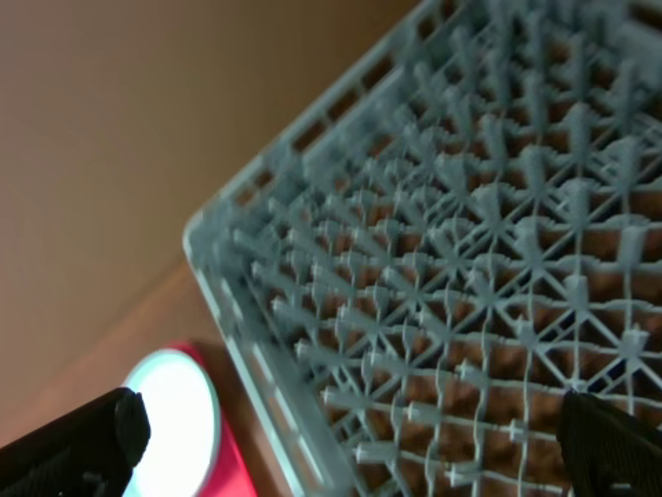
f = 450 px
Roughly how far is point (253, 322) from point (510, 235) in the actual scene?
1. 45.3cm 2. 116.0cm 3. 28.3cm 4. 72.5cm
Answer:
3.
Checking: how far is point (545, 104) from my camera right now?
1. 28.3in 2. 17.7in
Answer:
2.
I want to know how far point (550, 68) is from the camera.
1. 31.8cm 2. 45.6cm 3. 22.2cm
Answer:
2.
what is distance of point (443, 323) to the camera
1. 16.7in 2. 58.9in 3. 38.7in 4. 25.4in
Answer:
1.
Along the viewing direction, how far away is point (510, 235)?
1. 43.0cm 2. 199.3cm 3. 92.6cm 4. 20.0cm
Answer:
1.
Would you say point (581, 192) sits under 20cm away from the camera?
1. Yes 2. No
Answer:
2.
